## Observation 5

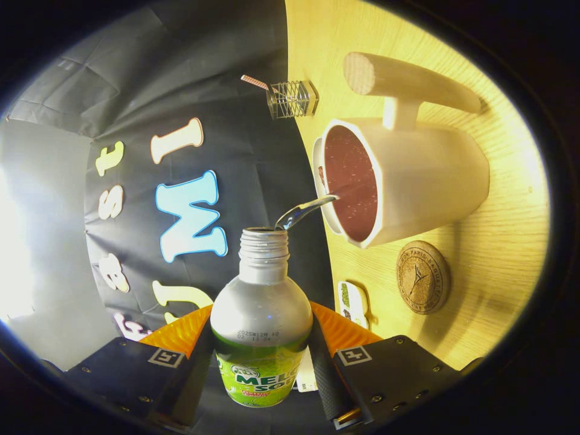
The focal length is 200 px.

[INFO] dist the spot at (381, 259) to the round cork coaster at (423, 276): 9.7 centimetres
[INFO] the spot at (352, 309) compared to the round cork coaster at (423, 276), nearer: the round cork coaster at (423, 276)
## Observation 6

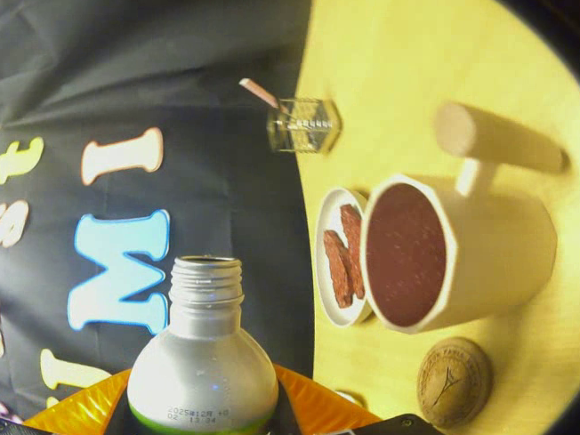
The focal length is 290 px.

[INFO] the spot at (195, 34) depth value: 63.9 centimetres
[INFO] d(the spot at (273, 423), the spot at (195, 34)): 91.2 centimetres
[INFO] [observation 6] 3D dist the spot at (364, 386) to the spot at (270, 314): 34.4 centimetres
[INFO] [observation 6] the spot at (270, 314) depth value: 59.4 centimetres
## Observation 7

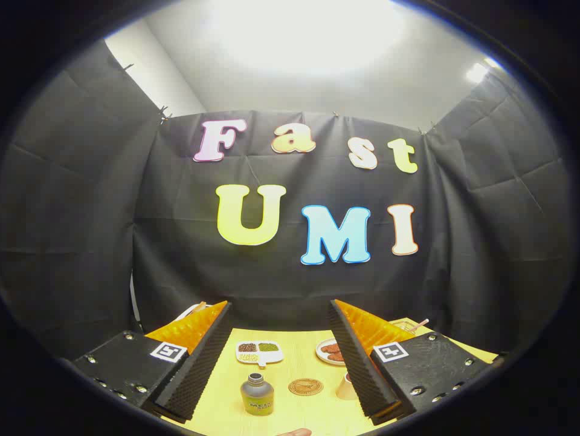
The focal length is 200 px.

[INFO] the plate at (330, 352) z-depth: 46.2 centimetres
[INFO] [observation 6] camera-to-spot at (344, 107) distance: 43.3 centimetres
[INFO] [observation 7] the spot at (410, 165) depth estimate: 101.8 centimetres
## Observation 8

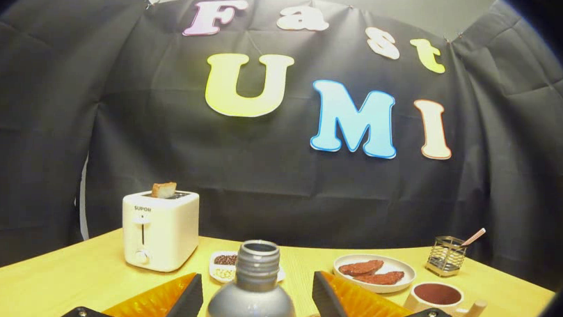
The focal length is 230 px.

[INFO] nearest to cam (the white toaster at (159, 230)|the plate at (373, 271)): the white toaster
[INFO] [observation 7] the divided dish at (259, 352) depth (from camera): 45.0 centimetres
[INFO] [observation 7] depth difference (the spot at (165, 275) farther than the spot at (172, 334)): 66.1 centimetres
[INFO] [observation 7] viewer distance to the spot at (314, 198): 88.2 centimetres
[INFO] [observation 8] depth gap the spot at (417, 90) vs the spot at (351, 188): 11.6 centimetres
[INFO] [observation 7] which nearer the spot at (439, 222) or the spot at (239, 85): the spot at (439, 222)
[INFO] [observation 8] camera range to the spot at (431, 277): 38.1 centimetres
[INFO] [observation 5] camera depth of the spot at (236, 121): 67.8 centimetres
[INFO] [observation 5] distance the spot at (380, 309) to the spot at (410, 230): 22.6 centimetres
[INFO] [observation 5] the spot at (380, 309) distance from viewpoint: 24.1 centimetres
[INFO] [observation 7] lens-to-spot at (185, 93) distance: 123.2 centimetres
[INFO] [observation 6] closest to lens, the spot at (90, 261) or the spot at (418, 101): the spot at (418, 101)
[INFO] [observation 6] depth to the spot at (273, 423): 9.2 centimetres
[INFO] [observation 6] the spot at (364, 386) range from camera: 28.0 centimetres
